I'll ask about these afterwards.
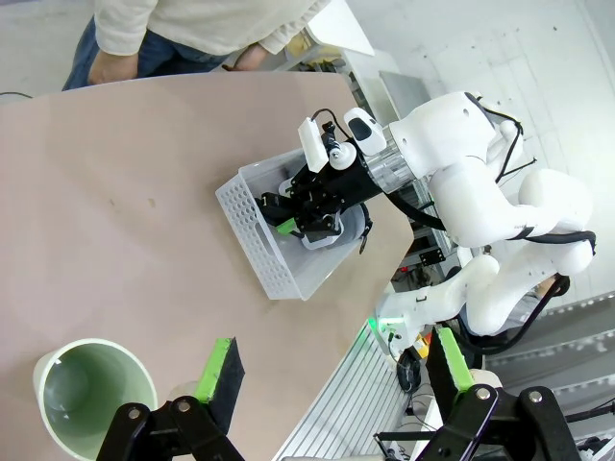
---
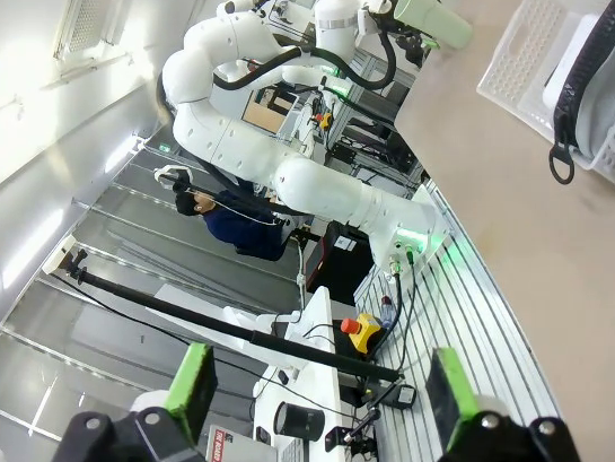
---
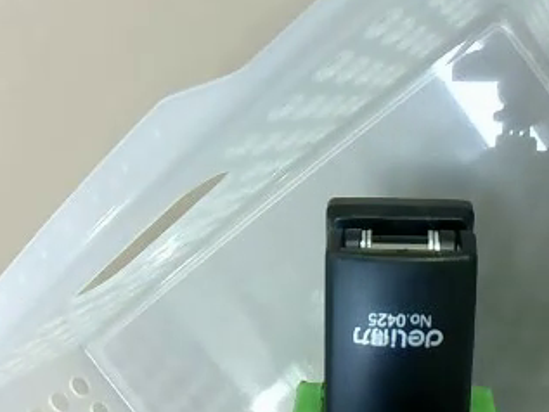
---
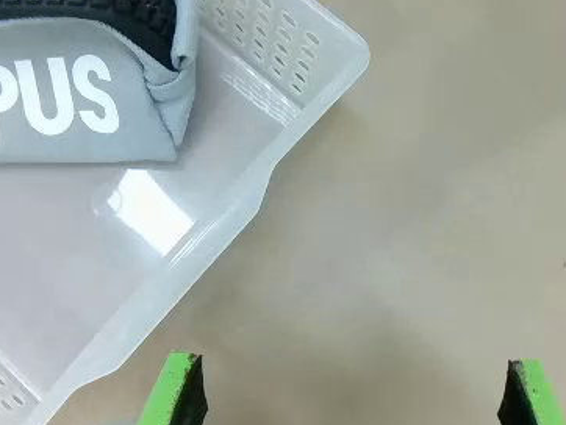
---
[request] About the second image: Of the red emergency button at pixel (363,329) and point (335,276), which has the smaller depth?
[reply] The red emergency button at pixel (363,329).
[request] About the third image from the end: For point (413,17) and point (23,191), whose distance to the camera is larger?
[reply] Point (23,191).
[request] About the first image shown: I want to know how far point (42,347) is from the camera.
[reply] Approximately 270 millimeters.
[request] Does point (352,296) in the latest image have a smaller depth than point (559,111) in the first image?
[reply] Yes.
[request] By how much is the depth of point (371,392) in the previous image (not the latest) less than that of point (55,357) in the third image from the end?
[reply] 2840 millimeters.
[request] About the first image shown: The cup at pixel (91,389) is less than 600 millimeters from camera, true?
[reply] Yes.
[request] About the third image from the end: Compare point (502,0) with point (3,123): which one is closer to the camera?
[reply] Point (502,0).
